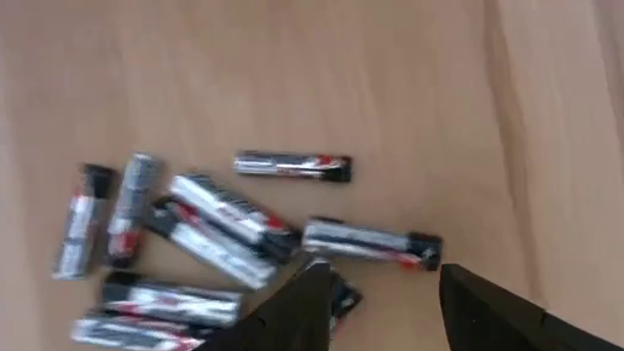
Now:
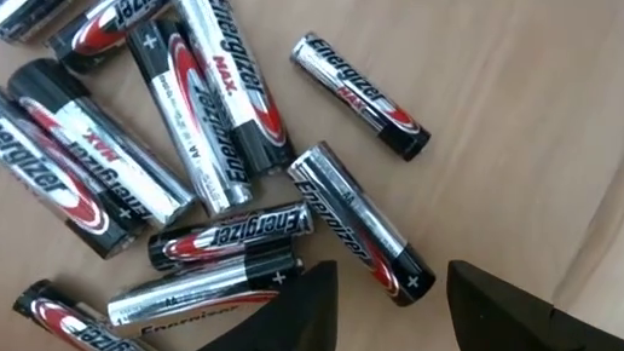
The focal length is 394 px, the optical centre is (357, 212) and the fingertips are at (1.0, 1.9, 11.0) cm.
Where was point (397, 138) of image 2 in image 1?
[332, 174]
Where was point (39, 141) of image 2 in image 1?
[132, 322]
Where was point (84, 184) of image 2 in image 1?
[171, 330]
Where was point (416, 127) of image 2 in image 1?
[339, 159]
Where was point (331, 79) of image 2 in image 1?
[268, 169]
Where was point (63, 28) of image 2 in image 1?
[102, 249]
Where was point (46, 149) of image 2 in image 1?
[138, 324]
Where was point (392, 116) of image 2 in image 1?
[320, 165]
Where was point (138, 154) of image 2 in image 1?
[191, 291]
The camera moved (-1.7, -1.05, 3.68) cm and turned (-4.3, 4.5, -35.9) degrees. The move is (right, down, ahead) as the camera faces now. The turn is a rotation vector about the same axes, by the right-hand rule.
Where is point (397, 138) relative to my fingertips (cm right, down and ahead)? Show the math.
Match in image 1: (332, 174)
Lens distortion: small
With the camera's turn undone = (332, 174) rotated by (4.3, -4.5, 35.9) degrees = (339, 128)
Parallax in x = 339 - 397 = -58 px
Pixels from centre = 339 - 357 = -18 px
Depth = (focal length * move right - pixels from centre * move ahead) / parallax = (394 * (-1.7) - (-18) * 3.68) / (-58) = (-669.8 - (-66.24)) / (-58) = -603.56 / (-58) = 10.4 cm
Right of the camera = (x - centre x) * depth / focal length = (397 - 357) * 10.4 / 394 = 1.1 cm
Down from the camera = (y - centre y) * depth / focal length = (138 - 212) * 10.4 / 394 = -2.0 cm
Offset = (right, down, depth) - fingertips = (1.1, -2.0, 10.4) - (1.0, 1.9, 11.0) = (0.1, -3.9, -0.6) cm
Between the fingers? no
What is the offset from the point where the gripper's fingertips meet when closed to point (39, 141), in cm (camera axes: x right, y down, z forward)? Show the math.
Match in image 1: (132, 322)
Lens distortion: small
With the camera's turn undone = (132, 322) rotated by (4.3, -4.5, 35.9) degrees = (77, 129)
Parallax in x = 77 - 39 = 38 px
Pixels from centre = 77 - 357 = -280 px
Depth = (focal length * move right - pixels from centre * move ahead) / parallax = (394 * (-1.7) - (-280) * 3.68) / 38 = (-669.8 - (-1030.4)) / 38 = 360.6 / 38 = 9.5 cm
Right of the camera ≈ -7.8 cm
Down from the camera ≈ -1.7 cm
Offset = (right, down, depth) - fingertips = (-7.8, -1.7, 9.5) - (1.0, 1.9, 11.0) = (-8.8, -3.6, -1.5) cm
Between the fingers? no
